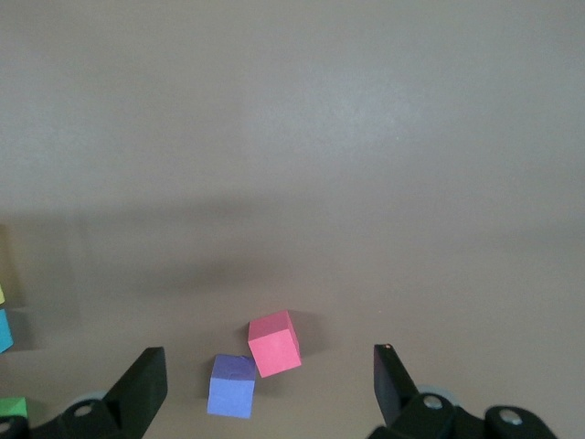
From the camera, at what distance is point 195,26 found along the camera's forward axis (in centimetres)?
45.5

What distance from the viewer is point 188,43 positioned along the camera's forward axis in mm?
458

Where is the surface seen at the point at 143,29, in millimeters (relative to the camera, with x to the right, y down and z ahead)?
(-196, -247, 454)

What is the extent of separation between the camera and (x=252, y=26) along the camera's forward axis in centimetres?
45.7

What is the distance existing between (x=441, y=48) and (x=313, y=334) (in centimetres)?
44.3

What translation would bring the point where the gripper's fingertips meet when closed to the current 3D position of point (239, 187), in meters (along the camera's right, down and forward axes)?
(-0.066, -0.107, 0.332)

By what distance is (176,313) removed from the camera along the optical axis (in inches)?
20.83

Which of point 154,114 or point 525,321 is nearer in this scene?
point 154,114

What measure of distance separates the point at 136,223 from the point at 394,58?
16.61 inches

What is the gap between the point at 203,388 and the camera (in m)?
0.554

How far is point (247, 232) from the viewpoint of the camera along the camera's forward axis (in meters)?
0.508

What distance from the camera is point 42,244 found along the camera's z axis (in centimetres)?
50.4

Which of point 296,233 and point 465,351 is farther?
point 465,351

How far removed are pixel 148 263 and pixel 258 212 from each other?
0.583 feet

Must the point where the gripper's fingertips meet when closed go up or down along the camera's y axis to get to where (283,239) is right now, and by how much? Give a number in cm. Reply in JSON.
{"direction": "up", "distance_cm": 3.3}

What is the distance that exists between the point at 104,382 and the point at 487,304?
0.607 m

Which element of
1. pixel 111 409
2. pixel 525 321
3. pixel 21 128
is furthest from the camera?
pixel 525 321

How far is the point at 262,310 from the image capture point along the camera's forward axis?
532mm

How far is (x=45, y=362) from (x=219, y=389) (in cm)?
28.3

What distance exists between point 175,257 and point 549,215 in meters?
0.552

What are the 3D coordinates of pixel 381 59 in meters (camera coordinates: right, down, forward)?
(0.116, -0.214, 0.469)

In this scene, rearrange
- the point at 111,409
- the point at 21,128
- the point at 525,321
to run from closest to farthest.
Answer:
the point at 111,409 → the point at 21,128 → the point at 525,321

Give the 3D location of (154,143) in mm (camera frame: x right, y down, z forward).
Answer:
(-192, -106, 481)

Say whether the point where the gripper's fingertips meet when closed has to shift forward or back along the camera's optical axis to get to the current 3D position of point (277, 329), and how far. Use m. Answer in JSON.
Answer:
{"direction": "forward", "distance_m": 0.322}

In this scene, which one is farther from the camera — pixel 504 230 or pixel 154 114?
pixel 504 230

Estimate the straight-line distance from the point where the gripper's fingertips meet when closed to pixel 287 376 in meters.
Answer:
0.433

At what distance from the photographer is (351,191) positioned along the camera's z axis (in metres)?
0.501
